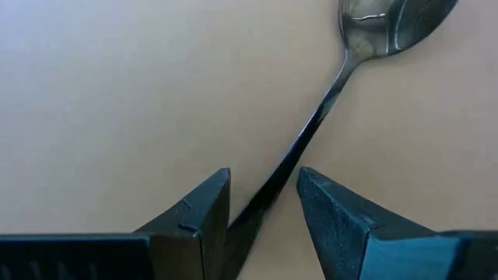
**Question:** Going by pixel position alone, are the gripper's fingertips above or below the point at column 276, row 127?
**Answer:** below

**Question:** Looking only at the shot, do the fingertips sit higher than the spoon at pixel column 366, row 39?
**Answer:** no

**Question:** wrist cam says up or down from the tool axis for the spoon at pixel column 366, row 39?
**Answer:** up

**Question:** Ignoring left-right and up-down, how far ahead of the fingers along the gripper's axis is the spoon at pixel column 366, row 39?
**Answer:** 2.8cm

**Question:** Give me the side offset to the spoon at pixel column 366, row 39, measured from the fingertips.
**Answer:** right by 4.3cm

